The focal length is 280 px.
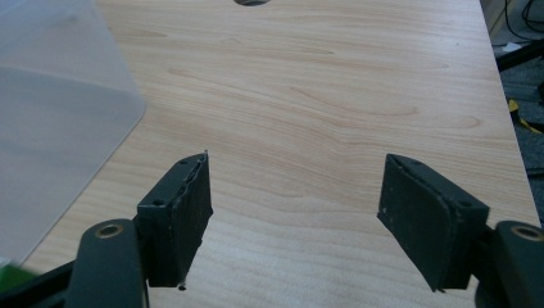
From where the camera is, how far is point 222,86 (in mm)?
239

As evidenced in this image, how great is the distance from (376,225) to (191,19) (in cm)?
29.0

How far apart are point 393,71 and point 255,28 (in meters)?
0.15

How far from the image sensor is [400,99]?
0.711ft

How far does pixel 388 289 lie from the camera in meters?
0.14

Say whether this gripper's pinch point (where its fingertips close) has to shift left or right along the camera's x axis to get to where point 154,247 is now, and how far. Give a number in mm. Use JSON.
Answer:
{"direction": "left", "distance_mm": 38}

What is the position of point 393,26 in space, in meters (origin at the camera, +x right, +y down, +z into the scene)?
(0.124, -0.130, 0.280)

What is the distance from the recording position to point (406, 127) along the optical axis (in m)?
0.20

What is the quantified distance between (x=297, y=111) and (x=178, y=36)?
0.552 ft

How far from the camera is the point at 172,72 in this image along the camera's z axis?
25.6 centimetres

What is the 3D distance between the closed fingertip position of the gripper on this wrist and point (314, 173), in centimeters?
7.1

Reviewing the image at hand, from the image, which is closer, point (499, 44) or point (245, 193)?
point (245, 193)

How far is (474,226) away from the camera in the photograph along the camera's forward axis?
66 mm

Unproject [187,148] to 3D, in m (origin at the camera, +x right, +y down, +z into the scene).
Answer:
(-0.060, -0.005, 0.200)

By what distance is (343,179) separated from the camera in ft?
0.58

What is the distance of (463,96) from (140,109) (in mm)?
253

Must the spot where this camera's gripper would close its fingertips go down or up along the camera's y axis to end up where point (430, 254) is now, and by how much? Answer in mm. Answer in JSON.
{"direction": "down", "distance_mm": 19}

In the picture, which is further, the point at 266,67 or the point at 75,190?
the point at 266,67

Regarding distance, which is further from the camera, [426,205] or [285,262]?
[285,262]

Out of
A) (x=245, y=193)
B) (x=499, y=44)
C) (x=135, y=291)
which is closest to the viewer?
(x=135, y=291)

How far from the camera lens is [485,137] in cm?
19.0

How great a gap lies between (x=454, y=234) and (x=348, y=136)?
0.443 ft

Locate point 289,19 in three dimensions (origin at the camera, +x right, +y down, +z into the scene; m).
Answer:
(0.020, -0.146, 0.300)

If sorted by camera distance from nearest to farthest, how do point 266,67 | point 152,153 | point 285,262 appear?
point 285,262 → point 152,153 → point 266,67

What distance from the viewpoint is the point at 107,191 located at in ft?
0.60

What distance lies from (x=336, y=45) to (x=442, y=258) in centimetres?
23.5

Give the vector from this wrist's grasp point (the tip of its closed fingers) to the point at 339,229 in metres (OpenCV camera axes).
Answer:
(0.030, 0.034, 0.046)
